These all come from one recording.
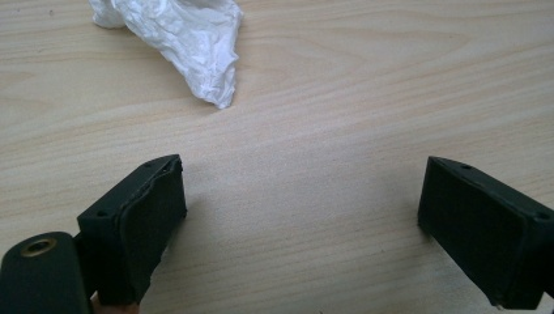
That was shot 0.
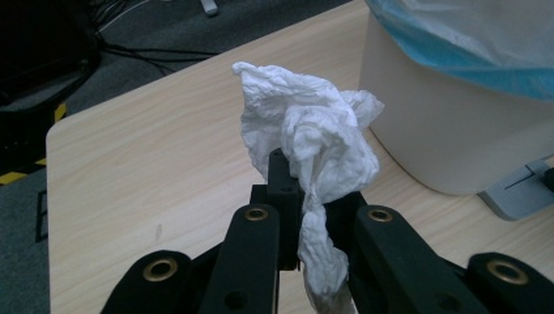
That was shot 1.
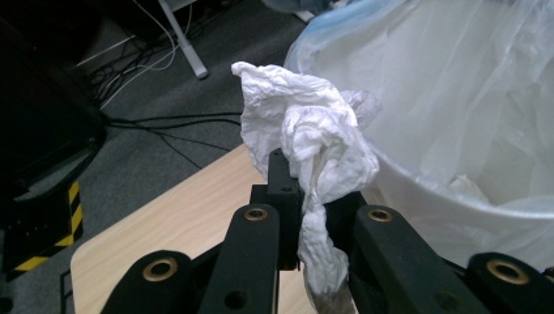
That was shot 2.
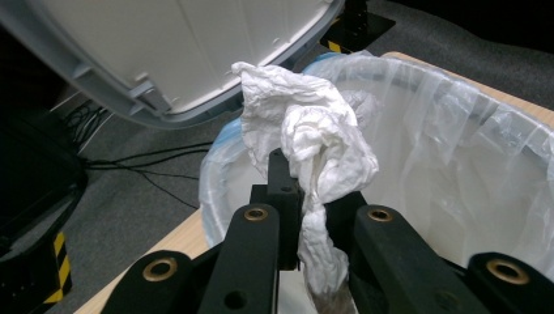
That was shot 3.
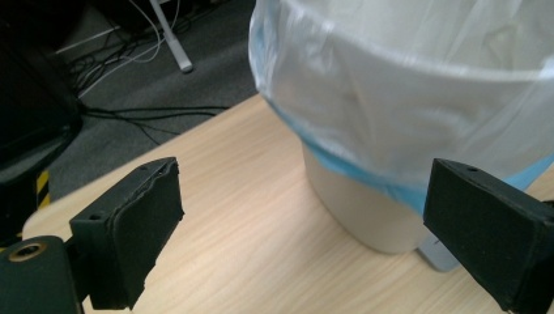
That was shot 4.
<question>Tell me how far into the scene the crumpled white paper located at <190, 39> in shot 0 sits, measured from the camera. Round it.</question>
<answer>about 5 in</answer>
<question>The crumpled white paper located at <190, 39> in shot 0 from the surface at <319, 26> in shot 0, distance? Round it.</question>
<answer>about 3 in</answer>
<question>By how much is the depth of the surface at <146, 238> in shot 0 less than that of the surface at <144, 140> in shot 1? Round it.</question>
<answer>11 in</answer>
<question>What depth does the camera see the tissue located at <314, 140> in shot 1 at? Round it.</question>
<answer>about 3 in</answer>
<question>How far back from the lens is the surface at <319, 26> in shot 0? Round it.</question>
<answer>about 6 in</answer>
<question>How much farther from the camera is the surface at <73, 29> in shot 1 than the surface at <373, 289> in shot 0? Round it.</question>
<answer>45 in</answer>
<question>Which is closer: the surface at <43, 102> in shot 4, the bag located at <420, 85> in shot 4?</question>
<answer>the bag located at <420, 85> in shot 4</answer>
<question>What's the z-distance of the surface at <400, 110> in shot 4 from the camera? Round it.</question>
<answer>about 5 in</answer>
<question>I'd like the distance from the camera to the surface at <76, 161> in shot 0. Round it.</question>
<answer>about 4 in</answer>
